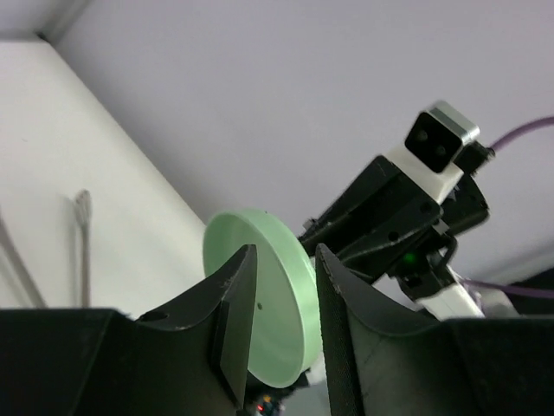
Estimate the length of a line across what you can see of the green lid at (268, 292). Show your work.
True span ≈ 9.8 cm
Edge pixels: (232, 211), (304, 370)
Span in the image = √((304 - 232)² + (370 - 211)²) = 175 px
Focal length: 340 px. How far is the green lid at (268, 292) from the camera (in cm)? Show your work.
Distance = focal length · true span / span in the image = 340 · 9.8 / 175 = 19.0 cm
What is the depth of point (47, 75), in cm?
64.3
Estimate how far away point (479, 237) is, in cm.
75.0
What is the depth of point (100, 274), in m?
0.523
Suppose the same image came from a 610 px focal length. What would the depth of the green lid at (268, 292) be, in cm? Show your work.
Distance = focal length · true span / span in the image = 610 · 9.8 / 175 = 34.2 cm
